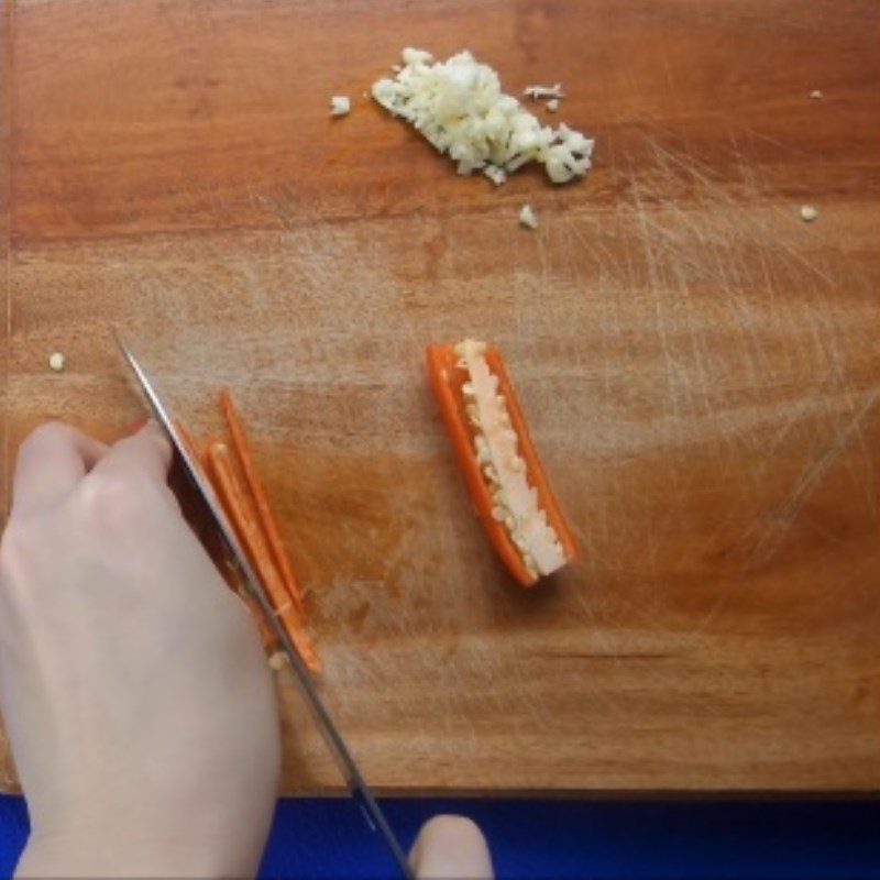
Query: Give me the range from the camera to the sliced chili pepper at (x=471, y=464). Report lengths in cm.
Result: Looks like 62.5 centimeters.
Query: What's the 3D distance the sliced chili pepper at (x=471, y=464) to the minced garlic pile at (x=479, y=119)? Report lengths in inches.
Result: About 4.0 inches apart.
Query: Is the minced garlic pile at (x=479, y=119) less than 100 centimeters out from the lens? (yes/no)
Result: Yes.
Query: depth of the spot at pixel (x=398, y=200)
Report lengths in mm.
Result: Close to 645 millimeters.
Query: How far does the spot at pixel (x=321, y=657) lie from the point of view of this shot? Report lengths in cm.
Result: 63.1 centimeters.
